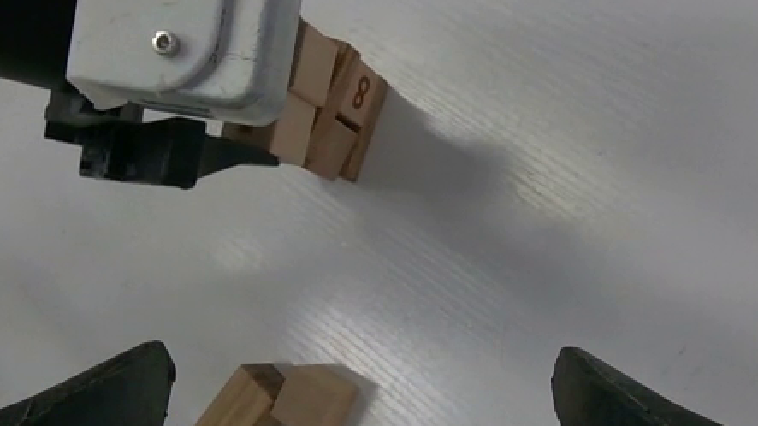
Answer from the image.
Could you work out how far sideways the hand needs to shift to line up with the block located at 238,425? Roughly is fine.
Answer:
0.07 metres left
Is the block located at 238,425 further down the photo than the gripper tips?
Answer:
yes
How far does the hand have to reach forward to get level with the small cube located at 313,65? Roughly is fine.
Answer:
approximately 0.19 metres
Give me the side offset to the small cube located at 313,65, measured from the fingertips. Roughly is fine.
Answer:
0.03 metres left
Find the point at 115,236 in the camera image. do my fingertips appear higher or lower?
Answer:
lower
